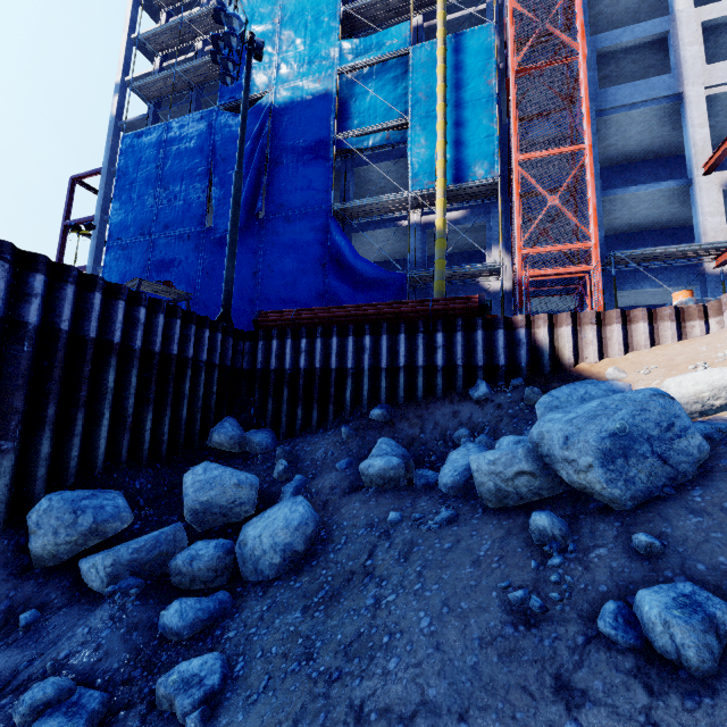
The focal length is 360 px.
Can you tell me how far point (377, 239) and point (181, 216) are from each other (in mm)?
11951

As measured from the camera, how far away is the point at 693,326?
7840 millimetres

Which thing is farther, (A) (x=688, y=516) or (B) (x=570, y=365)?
(B) (x=570, y=365)

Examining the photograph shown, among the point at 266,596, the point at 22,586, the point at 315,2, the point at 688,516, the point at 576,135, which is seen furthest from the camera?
the point at 315,2

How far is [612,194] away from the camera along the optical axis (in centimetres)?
1620

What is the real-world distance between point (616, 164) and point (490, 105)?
28.7ft

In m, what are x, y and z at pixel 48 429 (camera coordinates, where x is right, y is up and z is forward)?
(-5.52, -1.16, 6.36)

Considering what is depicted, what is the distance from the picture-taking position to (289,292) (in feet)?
60.8

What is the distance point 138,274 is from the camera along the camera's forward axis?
73.2 ft

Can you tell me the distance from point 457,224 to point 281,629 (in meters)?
18.1

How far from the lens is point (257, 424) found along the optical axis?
10.8 m

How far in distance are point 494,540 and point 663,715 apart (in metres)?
2.00

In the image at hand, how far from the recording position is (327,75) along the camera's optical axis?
19.9 meters

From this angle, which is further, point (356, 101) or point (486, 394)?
point (356, 101)

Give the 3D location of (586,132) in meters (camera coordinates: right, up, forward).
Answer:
(8.54, 8.85, 13.91)

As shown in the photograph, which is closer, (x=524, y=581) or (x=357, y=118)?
(x=524, y=581)

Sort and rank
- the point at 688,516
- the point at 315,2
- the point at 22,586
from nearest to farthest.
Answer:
the point at 688,516, the point at 22,586, the point at 315,2

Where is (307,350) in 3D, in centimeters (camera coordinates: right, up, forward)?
(-167, 39, 1081)

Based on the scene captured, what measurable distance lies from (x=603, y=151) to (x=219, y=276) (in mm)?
21483

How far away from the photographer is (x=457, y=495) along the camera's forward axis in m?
5.60

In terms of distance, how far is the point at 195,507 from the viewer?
6668mm

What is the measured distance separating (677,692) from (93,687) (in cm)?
523

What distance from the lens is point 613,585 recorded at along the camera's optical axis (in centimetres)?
293
